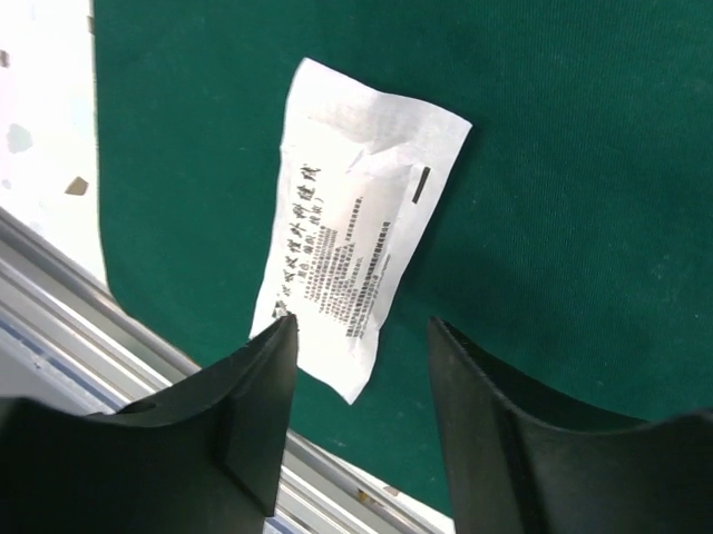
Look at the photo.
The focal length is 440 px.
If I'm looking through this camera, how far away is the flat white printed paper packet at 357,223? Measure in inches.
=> Approx. 6.1 inches
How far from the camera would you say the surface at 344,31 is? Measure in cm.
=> Approx. 12.9 centimetres
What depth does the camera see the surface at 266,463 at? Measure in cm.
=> Approx. 10.2 centimetres
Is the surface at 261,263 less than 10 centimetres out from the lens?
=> No
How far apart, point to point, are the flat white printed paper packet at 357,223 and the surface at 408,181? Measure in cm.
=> Approx. 2.5 centimetres
